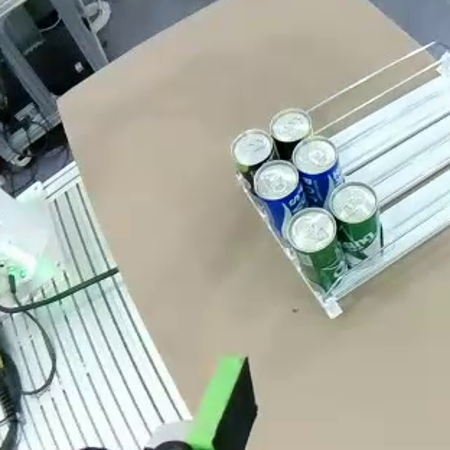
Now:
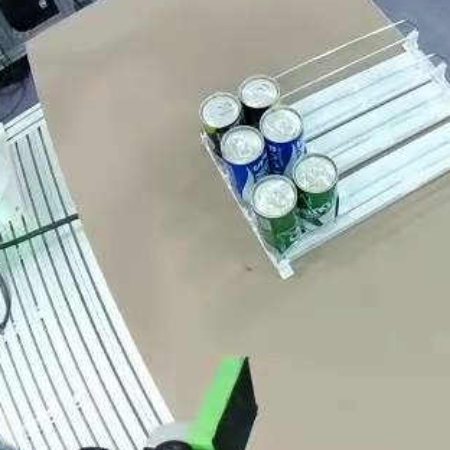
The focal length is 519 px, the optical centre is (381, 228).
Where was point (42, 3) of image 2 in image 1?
[78, 67]
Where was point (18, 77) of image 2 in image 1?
[60, 141]
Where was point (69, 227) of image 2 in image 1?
[112, 280]
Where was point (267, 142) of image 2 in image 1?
[302, 174]
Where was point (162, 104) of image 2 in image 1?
[196, 149]
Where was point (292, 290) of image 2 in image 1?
[340, 329]
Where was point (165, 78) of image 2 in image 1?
[197, 124]
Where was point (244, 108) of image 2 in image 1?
[276, 144]
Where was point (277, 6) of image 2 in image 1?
[305, 42]
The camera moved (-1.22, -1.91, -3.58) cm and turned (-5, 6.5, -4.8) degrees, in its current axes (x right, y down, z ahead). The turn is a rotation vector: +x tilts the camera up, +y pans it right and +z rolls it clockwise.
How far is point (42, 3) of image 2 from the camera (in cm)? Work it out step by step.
Same point in image 1: (78, 67)
Lens distortion: too large to triangulate
Depth by eye: about 156.8 cm
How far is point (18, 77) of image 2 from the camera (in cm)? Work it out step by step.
Same point in image 1: (60, 141)
Lens distortion: too large to triangulate
Depth by eye: about 169.7 cm
